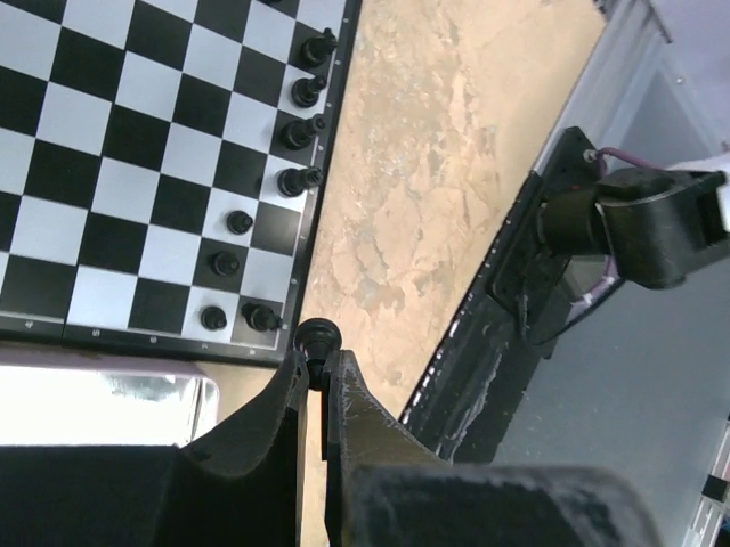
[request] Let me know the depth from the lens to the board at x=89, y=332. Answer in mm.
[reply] 273 millimetres
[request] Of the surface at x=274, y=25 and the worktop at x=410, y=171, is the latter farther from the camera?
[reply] yes
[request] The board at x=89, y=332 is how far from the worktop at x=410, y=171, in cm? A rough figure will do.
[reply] 26 centimetres
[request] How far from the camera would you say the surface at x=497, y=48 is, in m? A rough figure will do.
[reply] 0.45 metres
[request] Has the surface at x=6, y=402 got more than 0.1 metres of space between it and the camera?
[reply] yes
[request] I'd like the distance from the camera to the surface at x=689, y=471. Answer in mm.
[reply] 648 millimetres
